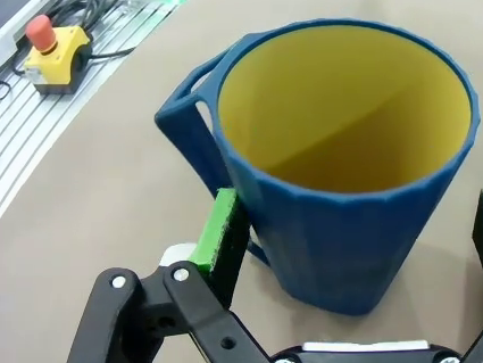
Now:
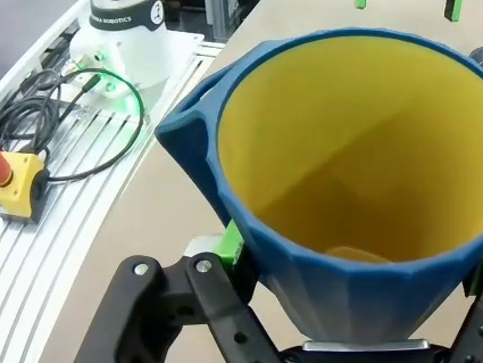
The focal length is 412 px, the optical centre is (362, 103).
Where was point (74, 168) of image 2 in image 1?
[117, 48]
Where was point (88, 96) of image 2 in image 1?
out of view
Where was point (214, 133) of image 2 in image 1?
on the gripper
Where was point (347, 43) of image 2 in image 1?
moved
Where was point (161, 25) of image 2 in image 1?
out of view
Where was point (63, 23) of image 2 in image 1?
out of view
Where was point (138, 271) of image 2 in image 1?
on the gripper
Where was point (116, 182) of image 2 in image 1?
hidden
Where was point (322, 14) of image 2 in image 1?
out of view
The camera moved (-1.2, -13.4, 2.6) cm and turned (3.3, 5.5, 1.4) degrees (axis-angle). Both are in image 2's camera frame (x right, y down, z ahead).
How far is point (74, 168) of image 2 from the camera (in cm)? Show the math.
Match in image 1: (117, 48)
Lens distortion: too large to triangulate
Depth: about 47.6 cm
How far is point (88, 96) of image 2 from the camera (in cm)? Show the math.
Match in image 1: out of view, so can't triangulate
Depth: about 56.6 cm
